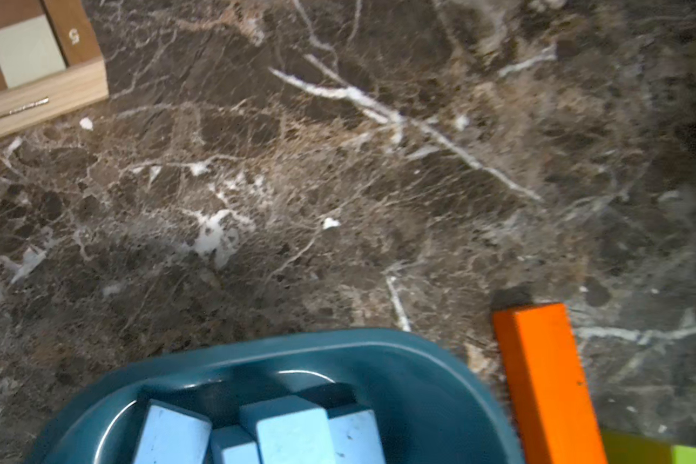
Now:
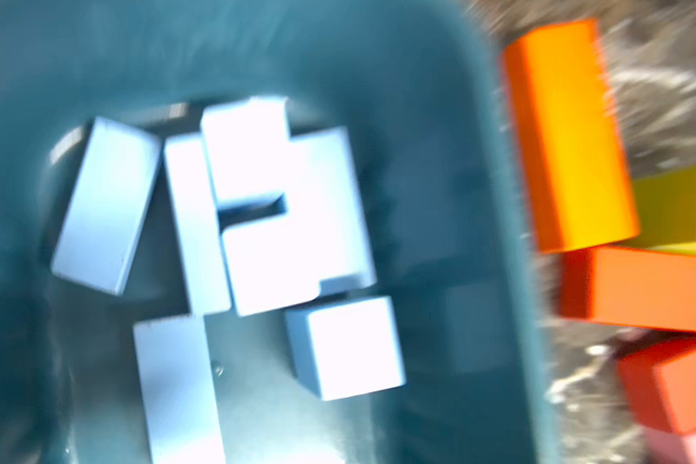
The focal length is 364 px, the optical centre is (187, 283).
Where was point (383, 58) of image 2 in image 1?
[415, 390]
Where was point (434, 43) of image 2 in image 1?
[466, 413]
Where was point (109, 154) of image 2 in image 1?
[164, 437]
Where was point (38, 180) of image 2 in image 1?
[90, 452]
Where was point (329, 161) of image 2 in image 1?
[362, 441]
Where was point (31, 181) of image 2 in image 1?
[85, 457]
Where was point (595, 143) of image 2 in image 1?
[576, 410]
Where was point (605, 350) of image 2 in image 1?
out of view
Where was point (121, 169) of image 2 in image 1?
[175, 452]
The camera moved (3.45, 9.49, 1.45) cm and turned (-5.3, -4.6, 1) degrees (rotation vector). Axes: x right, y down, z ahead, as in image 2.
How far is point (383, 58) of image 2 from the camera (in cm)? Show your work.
Match in image 1: (415, 390)
Lens distortion: small, but non-square pixels can throw off triangulation
Depth ~ 12.2 cm
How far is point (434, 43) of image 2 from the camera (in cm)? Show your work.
Match in image 1: (466, 413)
Lens distortion: small, but non-square pixels can throw off triangulation
Depth ~ 10.7 cm
